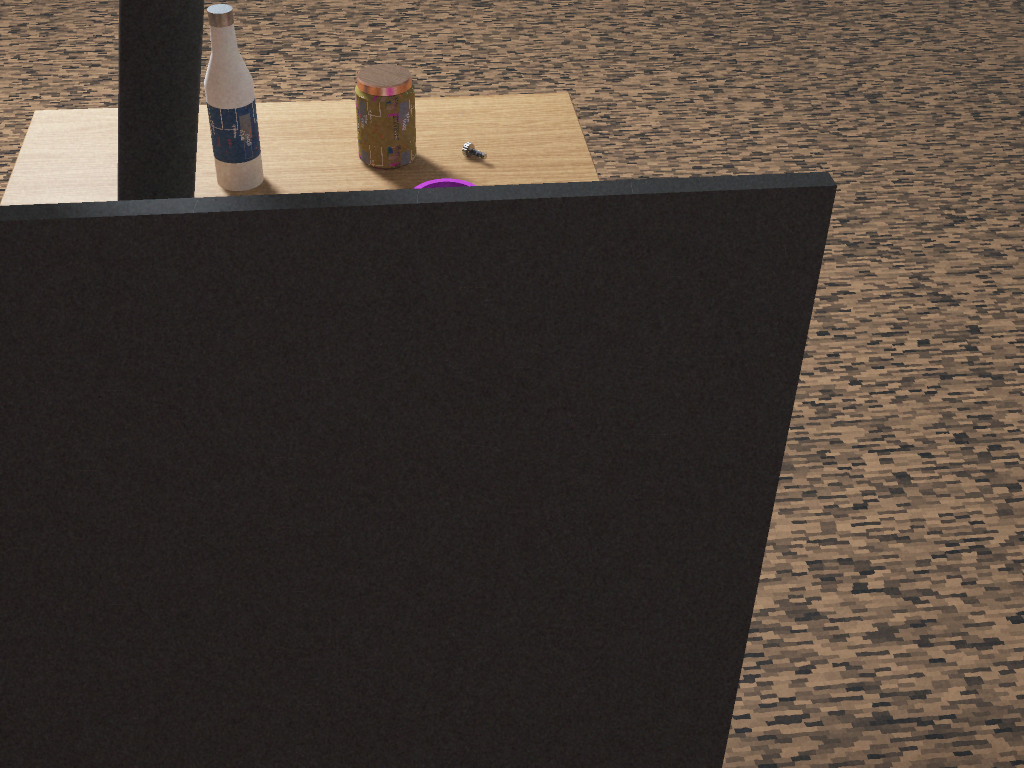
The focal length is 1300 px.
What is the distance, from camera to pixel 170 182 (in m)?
1.159

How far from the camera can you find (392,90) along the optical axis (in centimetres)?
165.5

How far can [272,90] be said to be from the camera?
3.870 m

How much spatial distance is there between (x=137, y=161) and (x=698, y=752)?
770 millimetres

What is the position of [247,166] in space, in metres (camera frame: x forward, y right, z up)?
(1.657, -0.338, 0.278)

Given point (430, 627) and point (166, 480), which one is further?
point (430, 627)

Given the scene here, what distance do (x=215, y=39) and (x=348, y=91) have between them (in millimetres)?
2360

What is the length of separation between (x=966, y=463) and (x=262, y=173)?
159.0 cm

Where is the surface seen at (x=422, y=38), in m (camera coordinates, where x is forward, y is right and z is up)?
(4.195, -0.289, 1.117)

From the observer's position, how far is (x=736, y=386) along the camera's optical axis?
99.4 centimetres

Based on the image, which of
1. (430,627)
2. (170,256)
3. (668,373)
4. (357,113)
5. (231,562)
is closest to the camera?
(170,256)

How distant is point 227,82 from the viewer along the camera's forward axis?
1.585 metres

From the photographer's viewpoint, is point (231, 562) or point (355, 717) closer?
point (231, 562)

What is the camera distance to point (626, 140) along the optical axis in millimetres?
3664

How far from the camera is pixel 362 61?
159.27 inches

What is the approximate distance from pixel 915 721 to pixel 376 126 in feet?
4.176

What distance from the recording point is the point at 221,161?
1651mm
